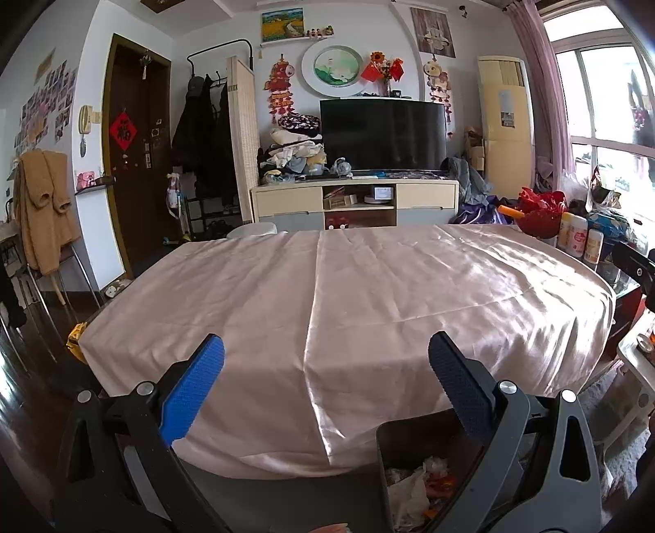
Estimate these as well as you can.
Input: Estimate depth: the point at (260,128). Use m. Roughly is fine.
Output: about 1.9 m
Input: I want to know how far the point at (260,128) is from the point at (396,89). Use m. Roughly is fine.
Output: about 1.3 m
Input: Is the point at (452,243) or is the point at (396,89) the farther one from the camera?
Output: the point at (396,89)
